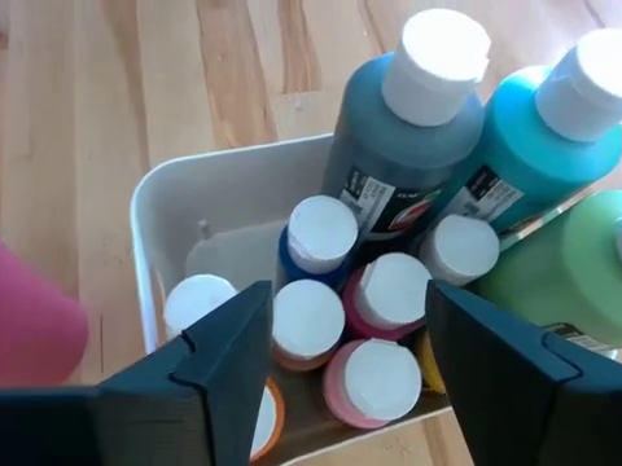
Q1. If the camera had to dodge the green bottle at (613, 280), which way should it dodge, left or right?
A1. left

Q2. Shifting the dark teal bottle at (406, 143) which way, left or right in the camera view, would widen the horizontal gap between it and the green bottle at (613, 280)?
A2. left

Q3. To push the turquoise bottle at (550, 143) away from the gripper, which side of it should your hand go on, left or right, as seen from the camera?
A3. left

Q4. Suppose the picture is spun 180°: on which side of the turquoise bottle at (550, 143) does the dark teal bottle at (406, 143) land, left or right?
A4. right

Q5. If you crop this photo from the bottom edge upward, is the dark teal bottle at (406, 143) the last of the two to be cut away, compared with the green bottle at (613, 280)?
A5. yes

